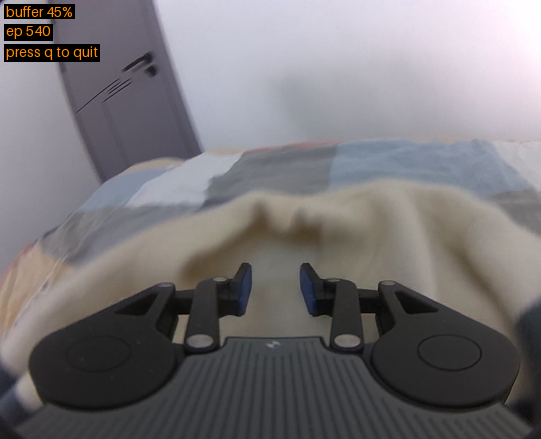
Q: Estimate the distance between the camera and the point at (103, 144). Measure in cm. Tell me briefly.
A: Roughly 121.7 centimeters from the viewpoint.
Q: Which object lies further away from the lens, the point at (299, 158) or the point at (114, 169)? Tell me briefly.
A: It would be the point at (114, 169).
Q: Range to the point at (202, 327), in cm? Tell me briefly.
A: Around 6.2 centimeters.
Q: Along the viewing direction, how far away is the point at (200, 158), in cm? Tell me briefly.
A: Roughly 50.8 centimeters from the viewpoint.
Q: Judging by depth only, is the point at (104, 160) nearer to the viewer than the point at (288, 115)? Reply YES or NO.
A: NO
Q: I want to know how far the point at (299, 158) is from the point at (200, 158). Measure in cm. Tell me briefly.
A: Around 23.7 centimeters.
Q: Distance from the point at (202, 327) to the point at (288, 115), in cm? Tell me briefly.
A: About 88.3 centimeters, straight-line.
